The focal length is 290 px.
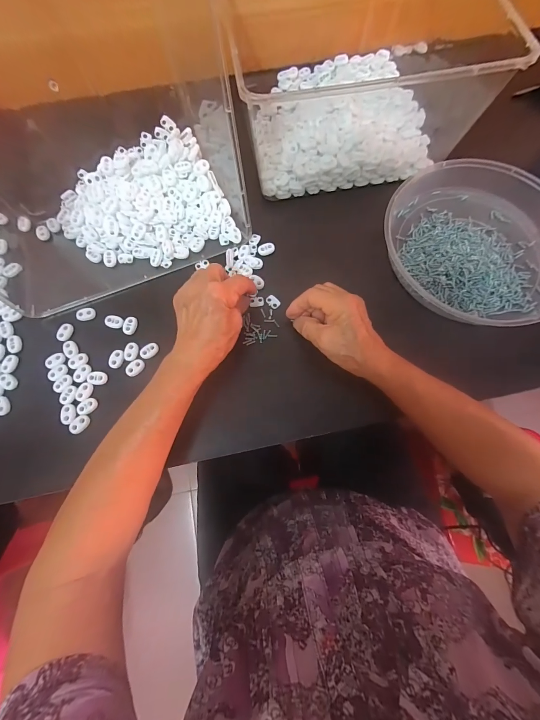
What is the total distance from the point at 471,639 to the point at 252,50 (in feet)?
2.530

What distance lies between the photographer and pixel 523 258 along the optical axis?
38.4cm

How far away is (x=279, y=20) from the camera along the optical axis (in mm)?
456

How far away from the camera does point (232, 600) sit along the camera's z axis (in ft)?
1.083

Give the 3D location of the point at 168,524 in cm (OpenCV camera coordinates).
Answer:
(-34.4, 55.7, 99.2)

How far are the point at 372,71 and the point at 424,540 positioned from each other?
701 mm

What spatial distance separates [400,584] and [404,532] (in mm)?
125

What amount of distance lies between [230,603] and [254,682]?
0.459 ft

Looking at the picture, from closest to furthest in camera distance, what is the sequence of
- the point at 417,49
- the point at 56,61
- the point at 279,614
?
the point at 279,614
the point at 56,61
the point at 417,49

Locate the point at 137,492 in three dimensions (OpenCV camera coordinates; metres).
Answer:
(-0.116, 0.116, 0.256)

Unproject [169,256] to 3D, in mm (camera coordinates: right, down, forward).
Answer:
(-131, -135, 380)

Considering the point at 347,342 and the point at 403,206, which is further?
the point at 403,206

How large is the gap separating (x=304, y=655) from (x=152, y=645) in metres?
0.954

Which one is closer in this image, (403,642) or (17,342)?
(403,642)

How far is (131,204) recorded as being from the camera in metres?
0.380

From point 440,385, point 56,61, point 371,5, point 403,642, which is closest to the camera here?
point 403,642

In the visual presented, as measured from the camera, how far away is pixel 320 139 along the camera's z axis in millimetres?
384

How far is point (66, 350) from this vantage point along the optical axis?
349mm

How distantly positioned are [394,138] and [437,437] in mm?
403

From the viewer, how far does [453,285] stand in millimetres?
358

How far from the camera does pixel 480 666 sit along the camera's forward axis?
18.3 cm

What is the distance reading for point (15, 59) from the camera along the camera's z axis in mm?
371
